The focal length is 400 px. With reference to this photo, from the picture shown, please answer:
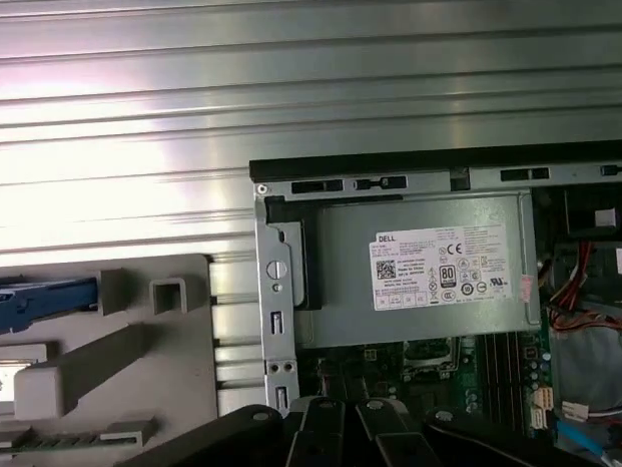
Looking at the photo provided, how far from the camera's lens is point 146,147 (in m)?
0.374

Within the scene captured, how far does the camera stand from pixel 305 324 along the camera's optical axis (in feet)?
0.701

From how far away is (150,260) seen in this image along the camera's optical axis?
1.200 ft

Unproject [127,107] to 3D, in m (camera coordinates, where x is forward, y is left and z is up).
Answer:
(0.375, 0.174, 0.119)

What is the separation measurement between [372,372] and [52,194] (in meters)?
0.339

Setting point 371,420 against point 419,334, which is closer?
point 371,420

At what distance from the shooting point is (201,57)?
1.240 ft

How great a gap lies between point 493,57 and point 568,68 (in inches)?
3.00

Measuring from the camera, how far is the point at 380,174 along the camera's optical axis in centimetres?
20.8

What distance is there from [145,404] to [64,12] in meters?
0.377

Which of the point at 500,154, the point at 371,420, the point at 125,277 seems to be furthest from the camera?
the point at 125,277

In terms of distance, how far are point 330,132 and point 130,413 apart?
31.8 centimetres

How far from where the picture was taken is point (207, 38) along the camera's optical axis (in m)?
0.379

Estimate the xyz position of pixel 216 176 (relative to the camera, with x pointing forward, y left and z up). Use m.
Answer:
(0.375, 0.089, 0.053)

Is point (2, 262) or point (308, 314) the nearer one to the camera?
point (308, 314)

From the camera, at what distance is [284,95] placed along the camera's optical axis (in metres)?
0.379

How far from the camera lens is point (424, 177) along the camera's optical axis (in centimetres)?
20.9
